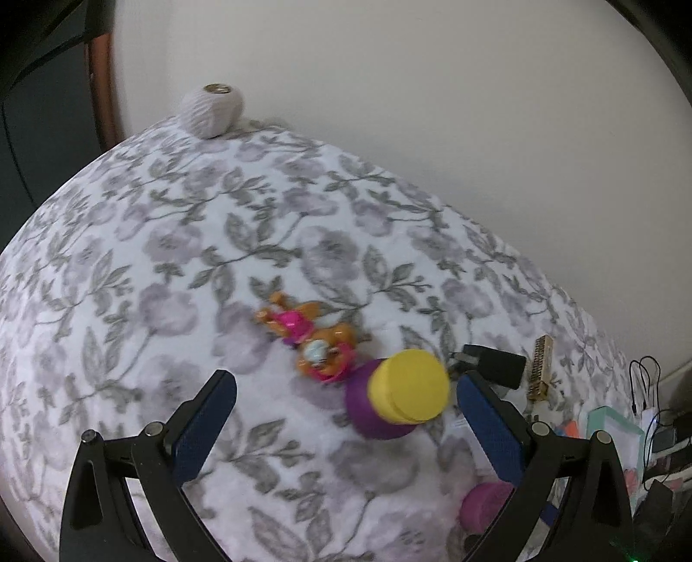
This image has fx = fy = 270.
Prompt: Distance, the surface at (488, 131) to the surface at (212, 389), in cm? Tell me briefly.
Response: ~41.2 centimetres

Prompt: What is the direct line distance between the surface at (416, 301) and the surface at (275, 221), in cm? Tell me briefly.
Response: Somewhere around 16.4 centimetres.

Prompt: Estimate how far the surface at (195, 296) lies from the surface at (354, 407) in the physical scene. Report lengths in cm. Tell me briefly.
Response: I'd say 15.9 centimetres.

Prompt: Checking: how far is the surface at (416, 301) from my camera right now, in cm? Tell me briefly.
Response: It's about 24.8 centimetres away.

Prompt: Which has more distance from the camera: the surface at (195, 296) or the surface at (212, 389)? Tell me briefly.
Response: The surface at (195, 296) is the more distant one.

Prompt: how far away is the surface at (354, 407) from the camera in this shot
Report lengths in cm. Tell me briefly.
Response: It's roughly 15.7 centimetres from the lens.

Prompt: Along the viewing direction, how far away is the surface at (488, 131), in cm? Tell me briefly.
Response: Around 27.7 centimetres.

